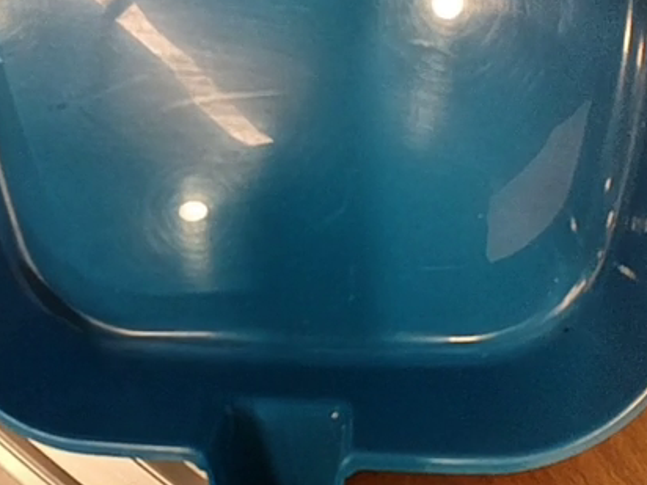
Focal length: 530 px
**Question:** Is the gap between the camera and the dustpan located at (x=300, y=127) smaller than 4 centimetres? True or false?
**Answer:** false

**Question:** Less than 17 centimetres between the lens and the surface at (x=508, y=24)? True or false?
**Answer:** true

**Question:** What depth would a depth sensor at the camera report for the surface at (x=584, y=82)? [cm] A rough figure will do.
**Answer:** 7

